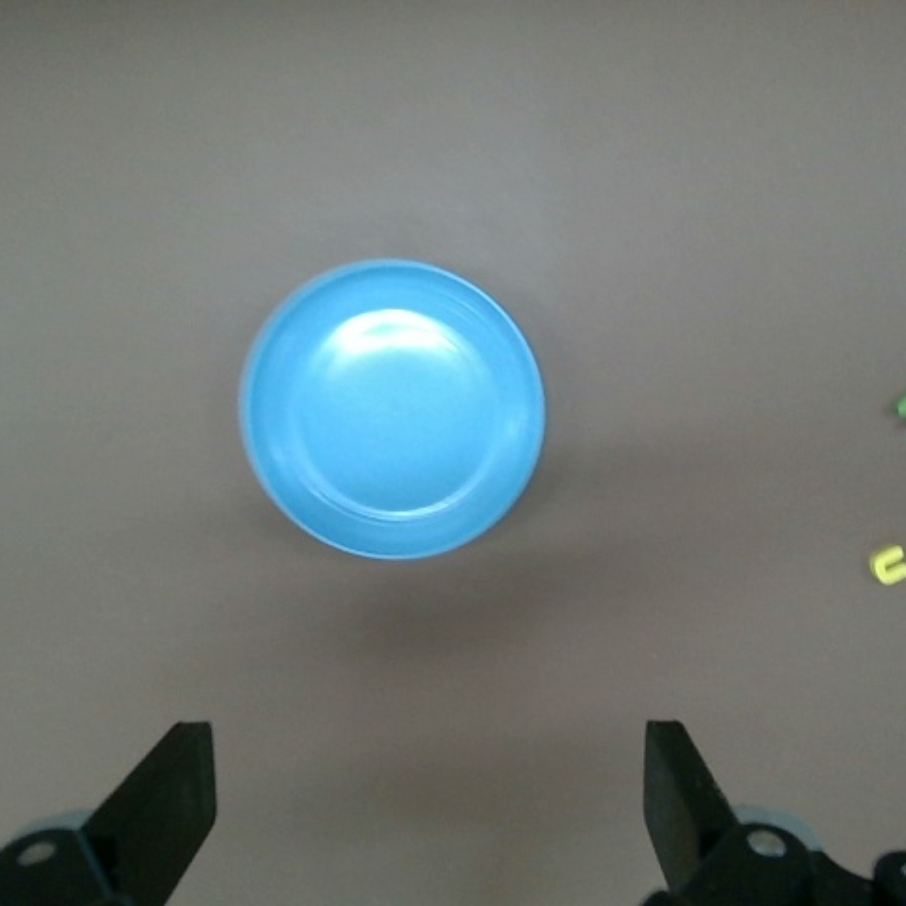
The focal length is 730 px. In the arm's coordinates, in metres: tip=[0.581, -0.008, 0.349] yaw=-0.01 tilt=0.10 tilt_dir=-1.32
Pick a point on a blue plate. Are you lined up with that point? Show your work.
Blue plate: pixel (393, 387)
Going straight down, the gripper lands at: (449, 461)
Gap right in the image ≈ -0.038 m
Gap up in the image ≈ 0.052 m
Image right, in the arm's axes = (cos(yaw), sin(yaw)) = (cos(-0.01), sin(-0.01)) = (1.000, -0.010)
Image up, in the arm's axes = (-sin(yaw), cos(yaw)) = (0.010, 1.000)
Move = gap right × image right + gap up × image up = -0.038 × (1.000, -0.010) + 0.052 × (0.010, 1.000) = (-0.037, 0.052) m
New position = tip + move = (0.581, -0.008) + (-0.037, 0.052) = (0.544, 0.044) m
Length of the move = √((-0.037)² + 0.052²) = 0.064 m
Lined up (within 0.02 m)? 0.064 ≥ 0.02, so no
